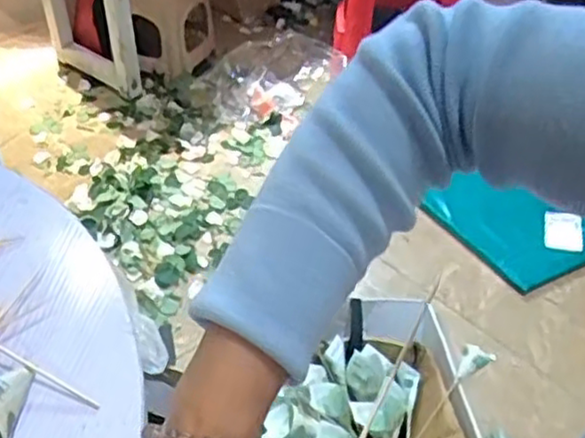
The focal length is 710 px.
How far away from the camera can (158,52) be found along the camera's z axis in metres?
2.01

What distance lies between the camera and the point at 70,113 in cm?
194.4

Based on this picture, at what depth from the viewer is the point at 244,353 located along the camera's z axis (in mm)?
288

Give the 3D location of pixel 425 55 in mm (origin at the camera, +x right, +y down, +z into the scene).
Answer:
(60, -75, 328)

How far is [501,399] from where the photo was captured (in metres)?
1.29

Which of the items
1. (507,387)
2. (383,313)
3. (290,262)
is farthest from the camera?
(507,387)

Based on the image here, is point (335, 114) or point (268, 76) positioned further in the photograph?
point (268, 76)

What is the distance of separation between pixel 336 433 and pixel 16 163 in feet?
4.16

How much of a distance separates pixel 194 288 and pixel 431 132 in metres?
1.17

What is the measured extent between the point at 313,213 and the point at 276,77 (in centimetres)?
178.1

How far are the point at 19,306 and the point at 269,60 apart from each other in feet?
5.50

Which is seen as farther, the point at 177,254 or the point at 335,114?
the point at 177,254

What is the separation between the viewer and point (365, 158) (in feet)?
1.04

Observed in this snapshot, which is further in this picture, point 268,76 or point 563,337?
point 268,76

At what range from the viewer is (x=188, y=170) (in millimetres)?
1754

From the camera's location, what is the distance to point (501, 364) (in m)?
1.33

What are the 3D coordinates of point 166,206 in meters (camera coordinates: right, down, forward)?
(-0.299, -0.030, 1.654)

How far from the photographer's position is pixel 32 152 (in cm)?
178.8

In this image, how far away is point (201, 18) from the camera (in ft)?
6.87

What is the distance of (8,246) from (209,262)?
1012 millimetres

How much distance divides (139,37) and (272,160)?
0.56 metres

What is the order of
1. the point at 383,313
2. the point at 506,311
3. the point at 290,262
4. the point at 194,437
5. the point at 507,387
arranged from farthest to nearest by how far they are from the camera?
the point at 506,311 > the point at 507,387 > the point at 383,313 > the point at 290,262 > the point at 194,437

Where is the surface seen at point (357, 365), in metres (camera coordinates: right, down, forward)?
(0.078, 0.179, 0.883)
